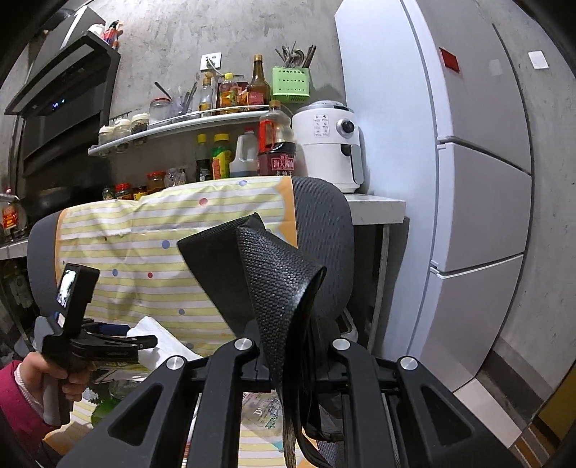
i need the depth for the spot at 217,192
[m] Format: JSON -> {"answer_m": 0.366}
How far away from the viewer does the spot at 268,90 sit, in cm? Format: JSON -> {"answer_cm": 62.8}
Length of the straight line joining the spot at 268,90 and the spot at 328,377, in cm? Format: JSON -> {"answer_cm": 81.4}
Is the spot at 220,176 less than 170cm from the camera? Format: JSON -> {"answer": true}
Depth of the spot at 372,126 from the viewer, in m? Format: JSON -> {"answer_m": 0.588}
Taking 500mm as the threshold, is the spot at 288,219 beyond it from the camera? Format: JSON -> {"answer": false}
